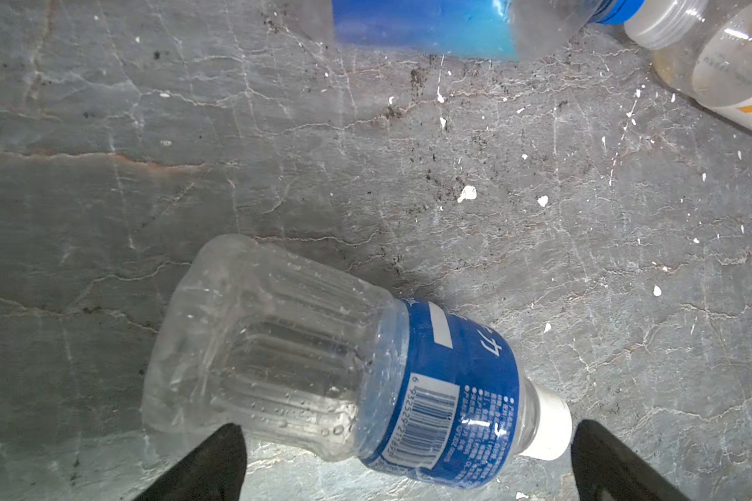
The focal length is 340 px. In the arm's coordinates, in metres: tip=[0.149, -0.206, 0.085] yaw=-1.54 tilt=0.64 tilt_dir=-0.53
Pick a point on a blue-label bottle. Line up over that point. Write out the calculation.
Blue-label bottle: at (356, 365)
Going straight down, the gripper lands at: (393, 428)
Gap right in the image ≈ -0.011 m
Gap up in the image ≈ 0.019 m
Image right, in the arm's axes = (cos(yaw), sin(yaw)) = (cos(-1.54), sin(-1.54)) = (0.031, -1.000)
Image up, in the arm's axes = (-sin(yaw), cos(yaw)) = (1.000, 0.031)
Move = gap right · image right + gap up · image up = -0.011 · (0.031, -1.000) + 0.019 · (1.000, 0.031) = (0.019, 0.012) m
New position = tip + move = (0.149, -0.206) + (0.019, 0.012) = (0.168, -0.194) m
Distance to move = √(0.019² + 0.012²) = 0.022 m
Lined up to begin with (within 0.02 m)? 0.022 ≥ 0.02, so no
